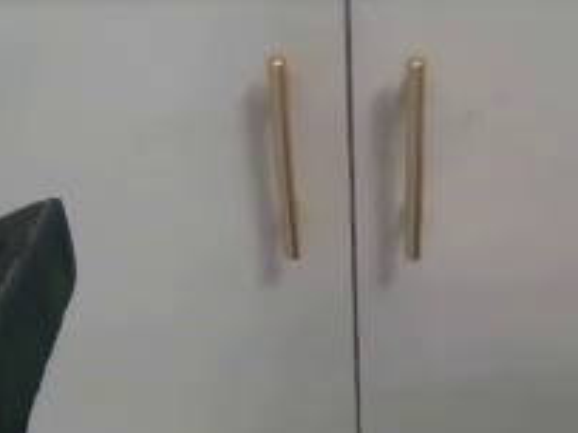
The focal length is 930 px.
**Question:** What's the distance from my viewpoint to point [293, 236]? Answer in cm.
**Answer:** 58.4

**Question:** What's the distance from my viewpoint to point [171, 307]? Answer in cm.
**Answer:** 67.0

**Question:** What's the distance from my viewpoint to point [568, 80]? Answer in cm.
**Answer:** 53.2

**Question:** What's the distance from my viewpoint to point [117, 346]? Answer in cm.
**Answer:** 69.9

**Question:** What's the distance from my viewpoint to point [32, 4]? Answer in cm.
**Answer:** 53.1

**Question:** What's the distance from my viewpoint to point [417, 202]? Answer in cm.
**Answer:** 55.9

